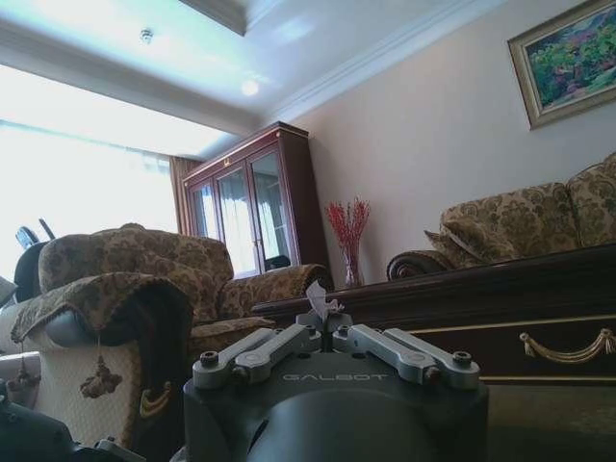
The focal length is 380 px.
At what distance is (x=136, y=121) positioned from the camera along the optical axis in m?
3.44

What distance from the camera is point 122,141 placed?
3.80 metres

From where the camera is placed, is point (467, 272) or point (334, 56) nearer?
point (467, 272)

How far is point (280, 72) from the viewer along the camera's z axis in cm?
340.0

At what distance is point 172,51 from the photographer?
2902 mm

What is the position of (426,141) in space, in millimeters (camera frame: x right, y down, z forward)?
(966, -714, 2909)

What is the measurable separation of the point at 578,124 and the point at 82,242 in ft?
9.37

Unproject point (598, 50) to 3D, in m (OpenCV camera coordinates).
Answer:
(1.779, -1.104, 2.239)

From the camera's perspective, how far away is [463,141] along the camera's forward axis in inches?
107.71

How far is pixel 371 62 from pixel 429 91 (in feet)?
2.14

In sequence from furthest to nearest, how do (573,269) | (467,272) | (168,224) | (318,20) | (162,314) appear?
(168,224) → (318,20) → (162,314) → (467,272) → (573,269)

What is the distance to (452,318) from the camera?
27.86 inches

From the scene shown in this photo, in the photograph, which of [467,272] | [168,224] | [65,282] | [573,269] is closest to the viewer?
[573,269]

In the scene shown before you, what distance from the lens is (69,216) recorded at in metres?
3.45

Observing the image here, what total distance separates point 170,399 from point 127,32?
256.7 cm

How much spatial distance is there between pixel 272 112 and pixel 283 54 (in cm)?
91.2

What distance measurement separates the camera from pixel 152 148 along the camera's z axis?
160.24 inches

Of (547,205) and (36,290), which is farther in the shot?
(547,205)

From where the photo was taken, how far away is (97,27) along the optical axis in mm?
2554

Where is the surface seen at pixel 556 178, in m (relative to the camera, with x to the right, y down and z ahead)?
(1.610, -0.351, 2.354)

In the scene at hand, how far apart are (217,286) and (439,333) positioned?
1582mm

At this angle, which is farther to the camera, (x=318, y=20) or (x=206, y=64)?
(x=206, y=64)

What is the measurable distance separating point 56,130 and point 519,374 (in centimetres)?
402.3
